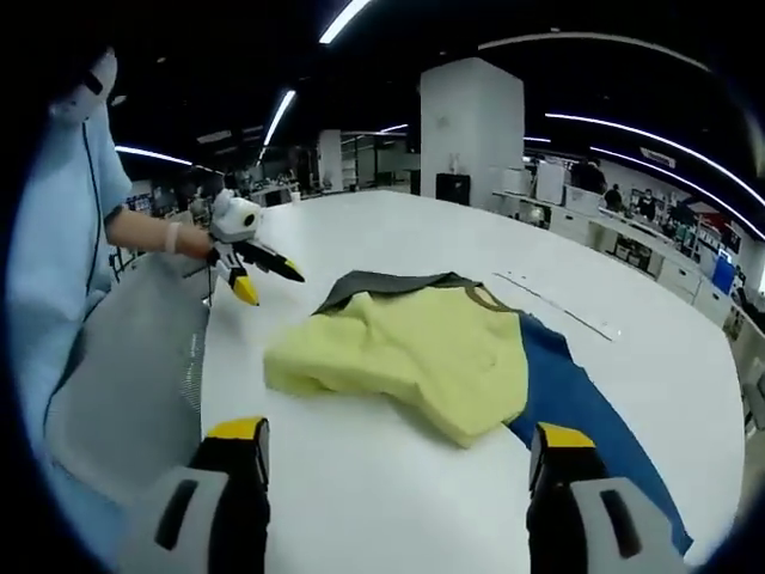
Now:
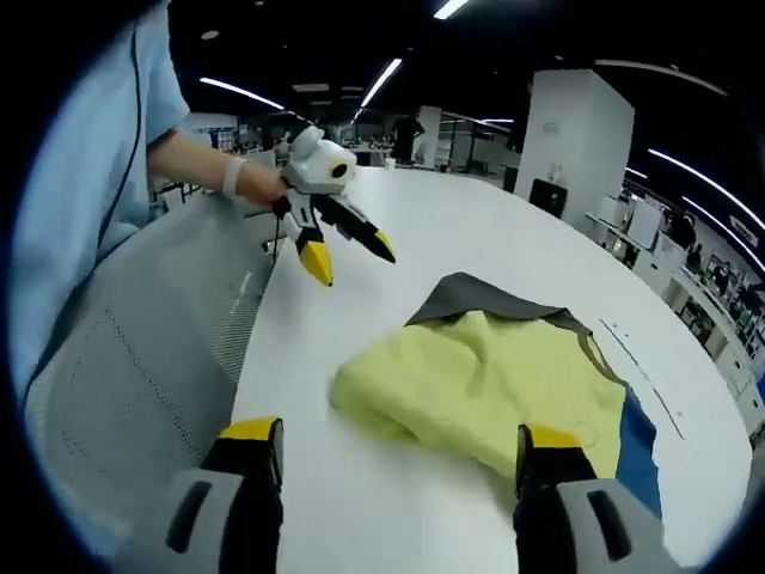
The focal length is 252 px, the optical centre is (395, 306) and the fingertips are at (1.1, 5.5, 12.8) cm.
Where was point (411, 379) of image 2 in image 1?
[319, 351]
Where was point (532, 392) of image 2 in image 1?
[423, 340]
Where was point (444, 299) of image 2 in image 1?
[337, 292]
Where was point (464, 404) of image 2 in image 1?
[364, 358]
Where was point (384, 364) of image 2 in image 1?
[295, 342]
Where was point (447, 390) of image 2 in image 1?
[347, 352]
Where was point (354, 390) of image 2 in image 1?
[279, 364]
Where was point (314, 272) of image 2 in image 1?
[244, 298]
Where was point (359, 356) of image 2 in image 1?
[279, 343]
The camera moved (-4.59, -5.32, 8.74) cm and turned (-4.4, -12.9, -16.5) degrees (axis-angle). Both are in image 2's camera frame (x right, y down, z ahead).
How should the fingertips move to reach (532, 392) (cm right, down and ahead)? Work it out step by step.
In image 1: (423, 340)
Lens distortion: too large to triangulate
Estimated depth ~ 21.0 cm
Right of the camera ~ 13.3 cm
Down from the camera ~ 8.4 cm
From the fingertips = (right, down, depth) - fingertips = (13.3, 8.4, 21.0) - (1.1, 5.5, 12.8) = (12.2, 2.9, 8.2) cm
Between the fingers? no
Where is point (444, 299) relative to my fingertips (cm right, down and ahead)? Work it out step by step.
In image 1: (337, 292)
Lens distortion: small
Corrected for the turn = (337, 292) rotated by (4.4, 12.9, 16.5) degrees = (403, 266)
Parallax in x = 403 - 444 = -41 px
Pixels from centre = 403 - 395 = 8 px
Depth = (focal length * move right - pixels from centre * move ahead) / parallax = (252 * (-4.59) - 8 * 8.74) / (-41) = (-1156.68 - 69.92) / (-41) = -1226.6 / (-41) = 29.9 cm
Right of the camera = (x - centre x) * depth / focal length = (444 - 395) * 29.9 / 252 = 5.8 cm
Down from the camera = (y - centre y) * depth / focal length = (299 - 306) * 29.9 / 252 = -0.8 cm
From the fingertips = (right, down, depth) - fingertips = (5.8, -0.8, 29.9) - (1.1, 5.5, 12.8) = (4.7, -6.3, 17.1) cm
Between the fingers? no
